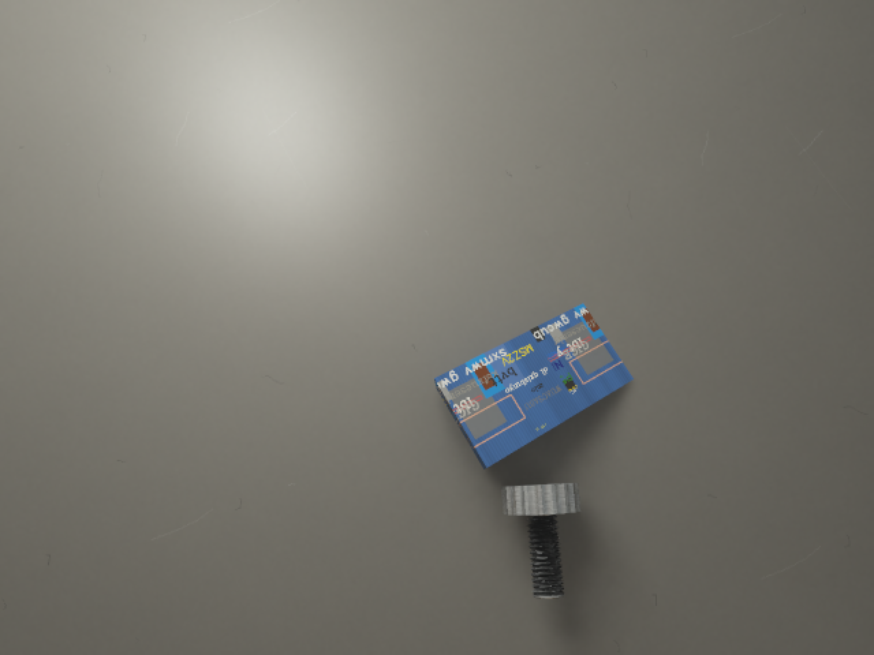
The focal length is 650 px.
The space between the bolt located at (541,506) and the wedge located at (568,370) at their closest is 1.2 centimeters.
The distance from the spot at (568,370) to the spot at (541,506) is 7.7 centimeters.
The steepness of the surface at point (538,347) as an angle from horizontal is 21°.
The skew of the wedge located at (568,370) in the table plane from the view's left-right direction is 30°.
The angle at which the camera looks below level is 77°.
